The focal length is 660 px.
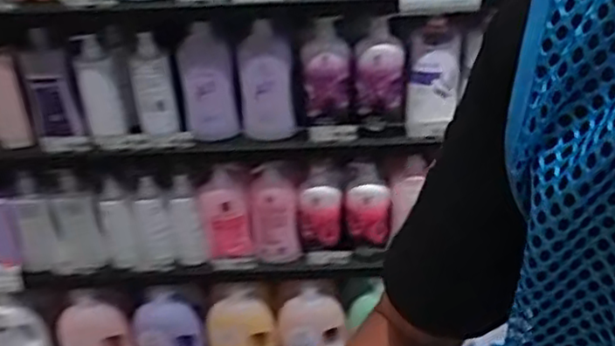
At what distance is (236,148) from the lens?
54.53 inches

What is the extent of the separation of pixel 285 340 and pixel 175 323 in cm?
27.6

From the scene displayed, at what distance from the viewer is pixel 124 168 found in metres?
1.419

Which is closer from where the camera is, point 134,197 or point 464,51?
point 464,51

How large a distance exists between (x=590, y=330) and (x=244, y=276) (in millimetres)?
1305

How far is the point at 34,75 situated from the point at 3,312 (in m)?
0.665

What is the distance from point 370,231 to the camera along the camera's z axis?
148.4cm

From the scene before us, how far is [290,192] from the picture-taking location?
143.6 cm

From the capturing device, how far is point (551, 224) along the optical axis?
260mm

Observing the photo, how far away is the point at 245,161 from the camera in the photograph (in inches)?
55.00

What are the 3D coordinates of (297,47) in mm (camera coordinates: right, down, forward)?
(-19, -242, 1270)

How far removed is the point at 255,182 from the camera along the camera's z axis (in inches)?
56.11

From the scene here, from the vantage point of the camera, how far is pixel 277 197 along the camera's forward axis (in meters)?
1.442

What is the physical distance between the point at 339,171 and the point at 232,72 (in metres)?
0.331

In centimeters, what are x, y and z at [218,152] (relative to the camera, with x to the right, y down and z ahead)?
(-18.6, -4.3, 138.1)

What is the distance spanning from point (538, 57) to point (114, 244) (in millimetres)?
1400

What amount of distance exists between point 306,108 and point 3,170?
0.700 meters

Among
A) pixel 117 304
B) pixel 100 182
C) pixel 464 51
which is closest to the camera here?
pixel 464 51

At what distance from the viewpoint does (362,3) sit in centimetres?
117.1

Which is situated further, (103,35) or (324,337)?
(324,337)

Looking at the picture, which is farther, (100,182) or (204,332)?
(204,332)

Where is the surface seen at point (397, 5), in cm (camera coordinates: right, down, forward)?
(16.2, -30.0, 117.7)

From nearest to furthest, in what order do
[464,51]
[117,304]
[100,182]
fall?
[464,51] → [100,182] → [117,304]
